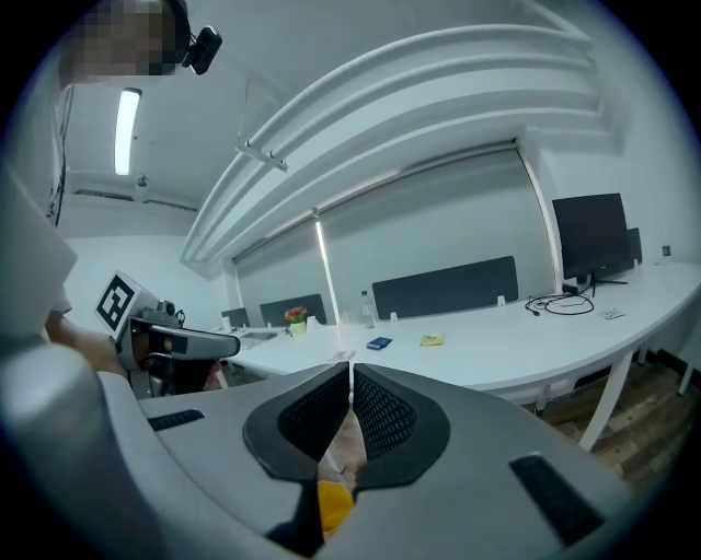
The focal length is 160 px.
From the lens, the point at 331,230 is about 143.6 centimetres away.
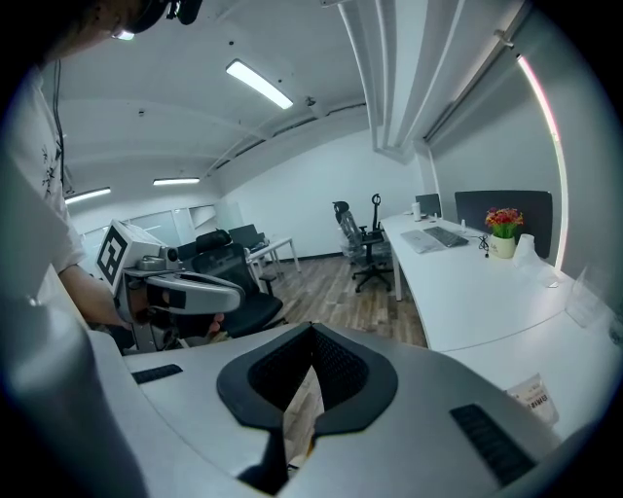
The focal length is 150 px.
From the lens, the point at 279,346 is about 7.5 centimetres away.
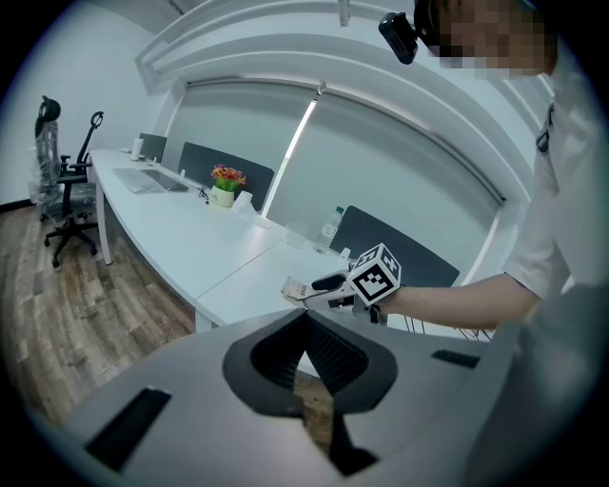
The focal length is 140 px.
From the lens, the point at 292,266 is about 42.5 centimetres away.
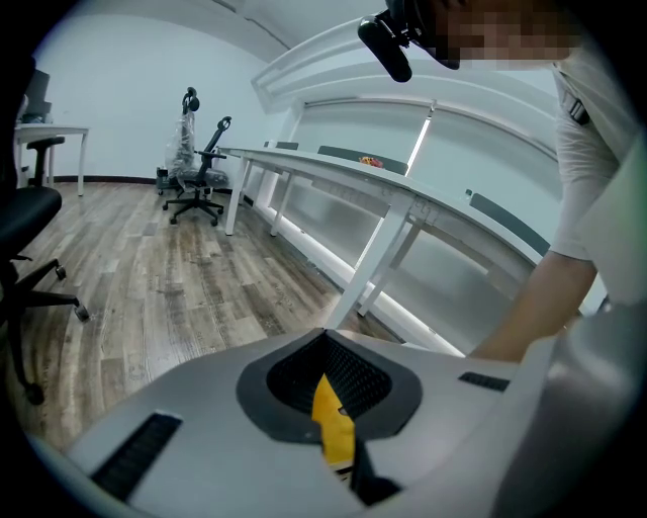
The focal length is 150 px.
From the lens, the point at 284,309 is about 79.9 centimetres away.
